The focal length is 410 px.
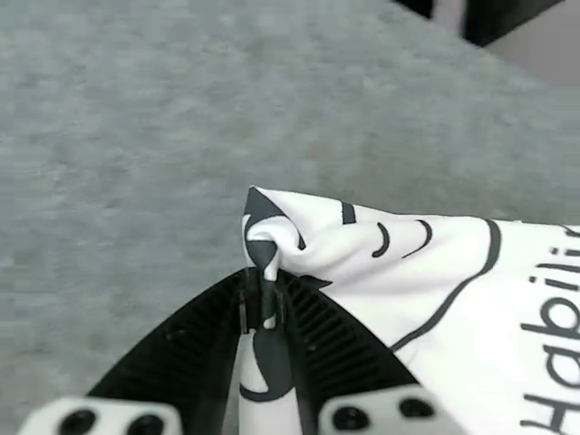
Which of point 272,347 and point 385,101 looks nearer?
point 272,347

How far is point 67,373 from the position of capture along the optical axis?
18.4cm

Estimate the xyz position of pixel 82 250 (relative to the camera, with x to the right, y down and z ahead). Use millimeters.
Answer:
(-92, 17, 193)

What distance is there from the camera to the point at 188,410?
7.7 centimetres

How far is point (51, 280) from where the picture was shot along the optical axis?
18.7cm

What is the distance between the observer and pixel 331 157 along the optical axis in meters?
0.233

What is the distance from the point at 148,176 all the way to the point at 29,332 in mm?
87

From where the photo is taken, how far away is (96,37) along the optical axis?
208mm

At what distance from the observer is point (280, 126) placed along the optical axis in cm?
22.7

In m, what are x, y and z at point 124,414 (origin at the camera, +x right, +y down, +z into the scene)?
(-0.026, 0.034, 0.071)

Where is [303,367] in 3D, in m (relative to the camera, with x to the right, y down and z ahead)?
(0.005, 0.033, 0.088)

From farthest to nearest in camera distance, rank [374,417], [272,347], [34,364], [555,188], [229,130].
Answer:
[555,188]
[229,130]
[34,364]
[272,347]
[374,417]

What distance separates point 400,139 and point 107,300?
18.2 cm

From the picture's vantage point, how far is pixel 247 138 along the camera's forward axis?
0.726ft

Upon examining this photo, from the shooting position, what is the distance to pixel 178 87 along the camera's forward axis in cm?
21.5

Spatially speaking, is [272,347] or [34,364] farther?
[34,364]

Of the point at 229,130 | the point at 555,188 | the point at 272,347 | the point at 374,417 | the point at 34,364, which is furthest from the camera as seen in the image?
the point at 555,188

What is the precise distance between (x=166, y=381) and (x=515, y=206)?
0.818 feet

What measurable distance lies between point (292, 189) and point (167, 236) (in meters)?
0.070

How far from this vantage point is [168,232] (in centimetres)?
20.4

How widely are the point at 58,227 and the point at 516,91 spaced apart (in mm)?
285

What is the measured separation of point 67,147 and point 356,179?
150 mm

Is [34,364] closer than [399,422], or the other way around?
[399,422]
